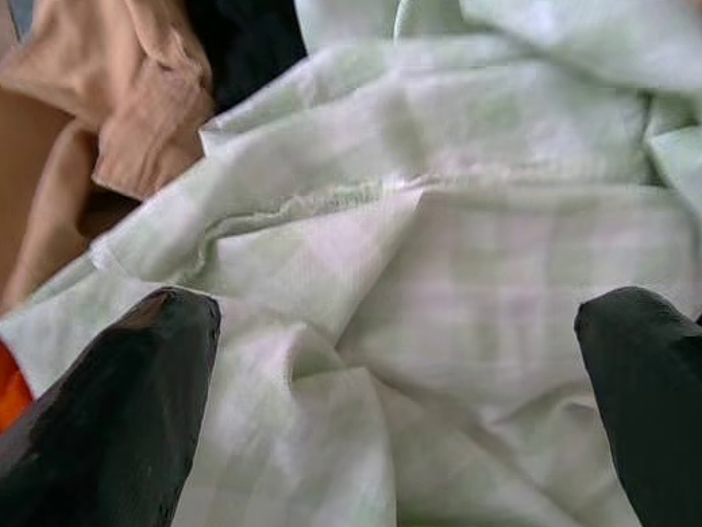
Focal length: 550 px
How far away does point column 486, row 139 sit from the point where this was shot? I need it in cm. Digits only. 15.5
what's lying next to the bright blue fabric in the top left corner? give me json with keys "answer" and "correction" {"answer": "a black or very dark piece of fabric", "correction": "the fabric at the top left is tan or brown, not bright blue"}
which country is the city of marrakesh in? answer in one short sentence marrakesh is in morocco.
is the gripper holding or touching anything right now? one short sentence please the gripper's fingers are wide open over the cloth and don't seem to be gripping anything, though it's hard to tell if they're touching it.
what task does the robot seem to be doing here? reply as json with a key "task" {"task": "handling or sorting a pile of fabric or clothes"}
how about point column 648, row 207, is it farther than 20 cm from the camera
Return a boolean. False
